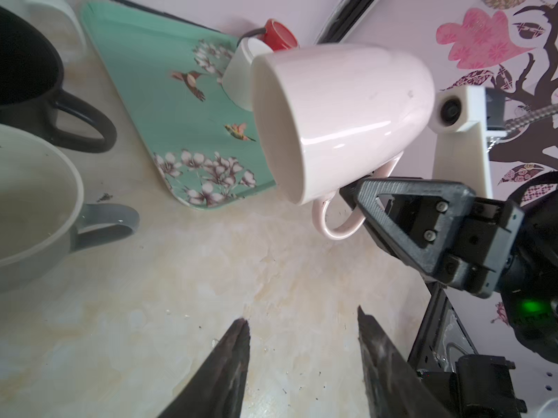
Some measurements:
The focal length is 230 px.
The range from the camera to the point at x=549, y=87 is 40.0 cm.
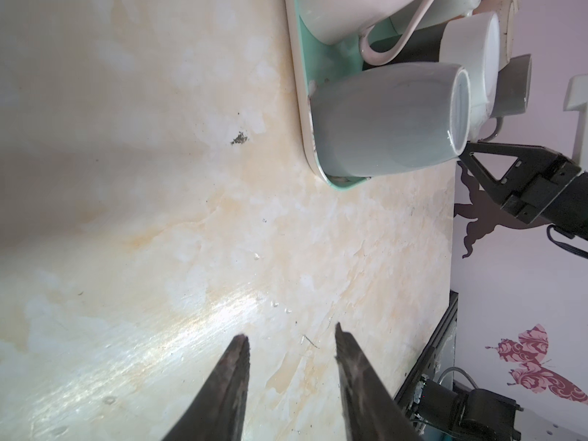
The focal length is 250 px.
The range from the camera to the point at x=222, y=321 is 17.4 cm.
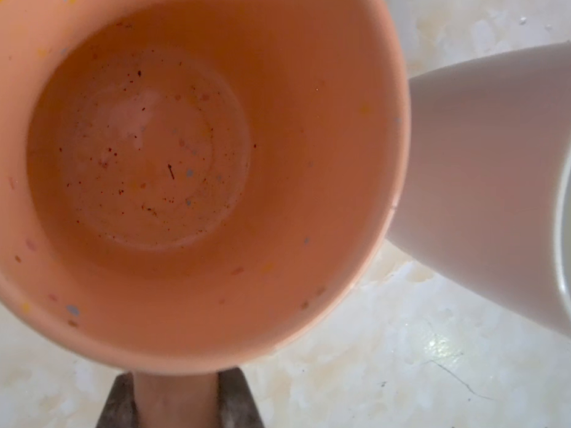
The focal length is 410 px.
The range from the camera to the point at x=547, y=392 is 31.6 cm.
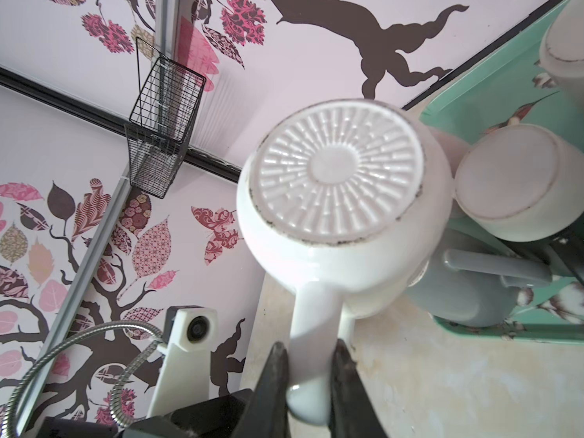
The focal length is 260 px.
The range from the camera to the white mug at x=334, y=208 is 8.5 cm.
